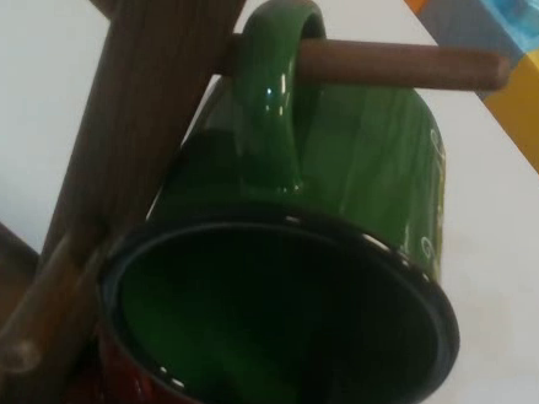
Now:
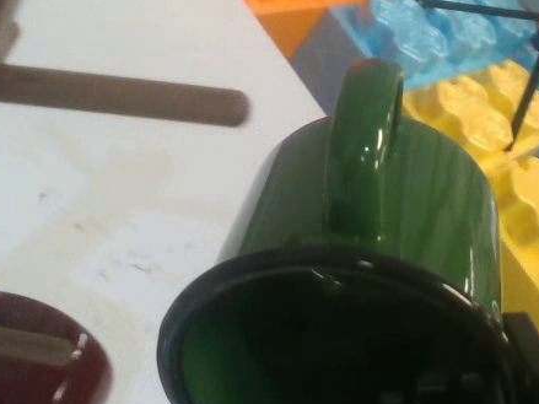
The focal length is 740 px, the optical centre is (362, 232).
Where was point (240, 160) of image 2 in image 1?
hidden
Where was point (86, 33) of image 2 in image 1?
hidden
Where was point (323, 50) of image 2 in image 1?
[446, 11]
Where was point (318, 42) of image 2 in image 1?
[440, 2]
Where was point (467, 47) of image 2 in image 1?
out of view
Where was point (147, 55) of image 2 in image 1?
hidden
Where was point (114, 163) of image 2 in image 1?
hidden
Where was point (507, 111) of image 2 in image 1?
out of view
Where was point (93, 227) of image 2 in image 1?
hidden
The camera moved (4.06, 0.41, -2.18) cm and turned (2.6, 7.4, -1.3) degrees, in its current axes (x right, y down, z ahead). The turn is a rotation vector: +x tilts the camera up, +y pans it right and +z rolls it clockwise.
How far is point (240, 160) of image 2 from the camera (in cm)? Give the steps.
Match in image 1: hidden, so can't triangulate
Estimated depth ≈ 59.3 cm
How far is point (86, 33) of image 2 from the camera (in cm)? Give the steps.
Match in image 1: hidden, so can't triangulate
Estimated depth ≈ 57.1 cm
